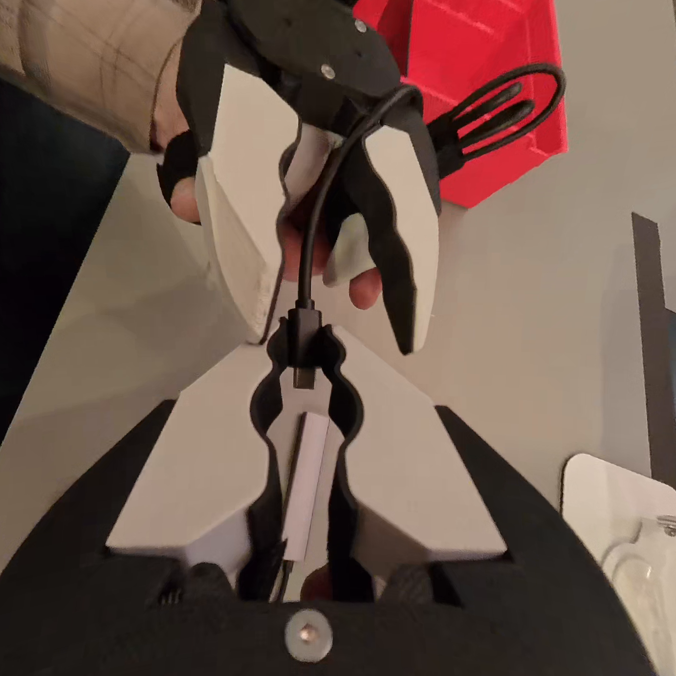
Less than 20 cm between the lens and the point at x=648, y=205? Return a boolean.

False

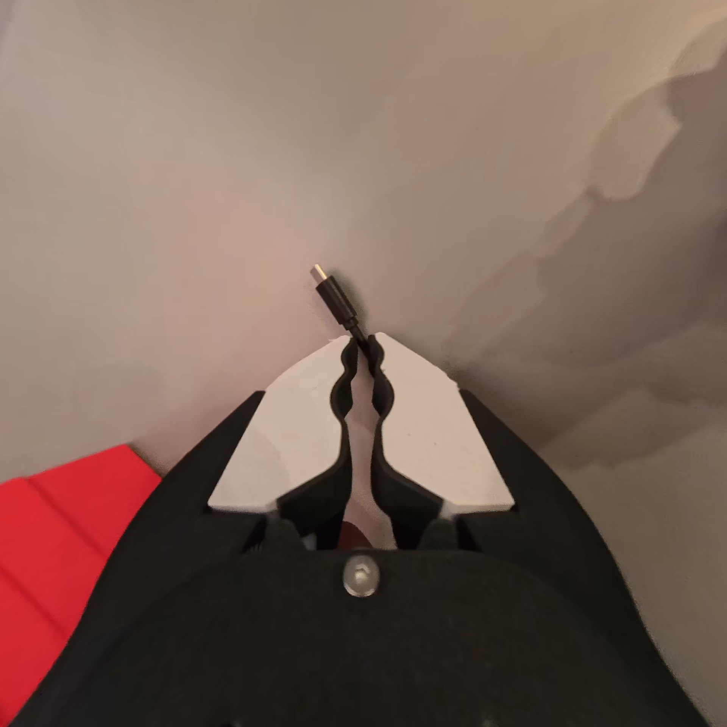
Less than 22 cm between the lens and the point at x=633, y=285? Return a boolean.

True

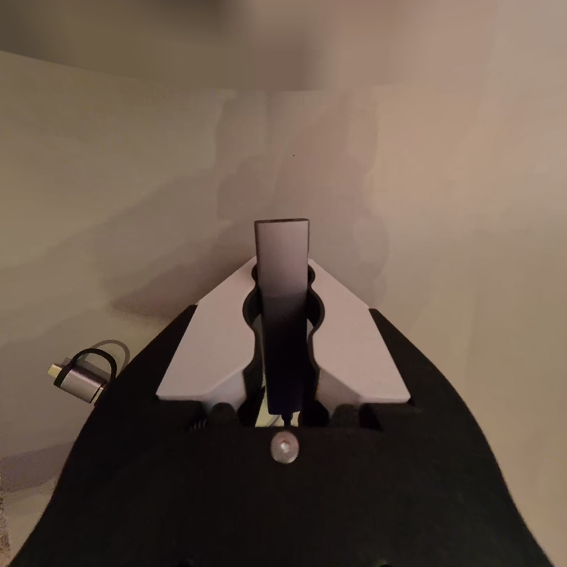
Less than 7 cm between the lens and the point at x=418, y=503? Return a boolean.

True

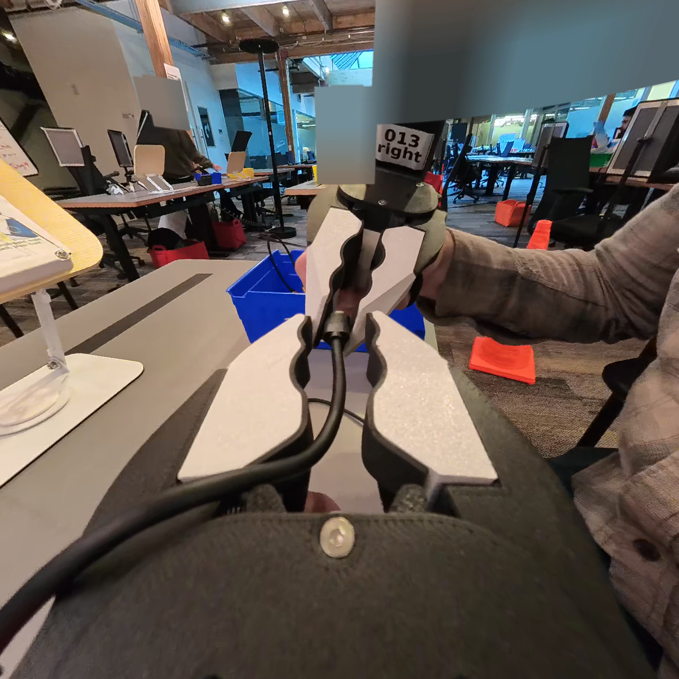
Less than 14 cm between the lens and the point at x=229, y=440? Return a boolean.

True

